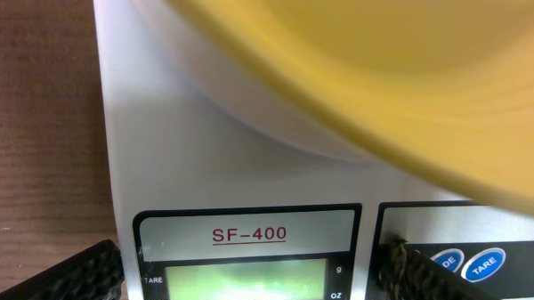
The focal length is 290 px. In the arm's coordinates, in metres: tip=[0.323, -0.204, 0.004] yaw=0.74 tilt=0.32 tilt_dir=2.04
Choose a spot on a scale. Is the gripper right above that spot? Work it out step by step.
Scale: pixel (252, 218)
Going straight down, the gripper lands at: (254, 262)
Error right in the picture ~ -0.002 m
Error up in the picture ~ 0.018 m
Picture right, in the arm's axes = (cos(yaw), sin(yaw)) = (cos(0.74), sin(0.74)) = (0.738, 0.674)
Picture up, in the arm's axes = (-sin(yaw), cos(yaw)) = (-0.674, 0.738)
Move = error right * picture right + error up * picture up = -0.002 * (0.738, 0.674) + 0.018 * (-0.674, 0.738) = (-0.014, 0.012) m
New position = tip + move = (0.323, -0.204) + (-0.014, 0.012) = (0.309, -0.192) m
Length of the move = sqrt((-0.014)**2 + 0.012**2) = 0.018 m
Lined up (within 0.02 m)? 0.018 < 0.02, so yes
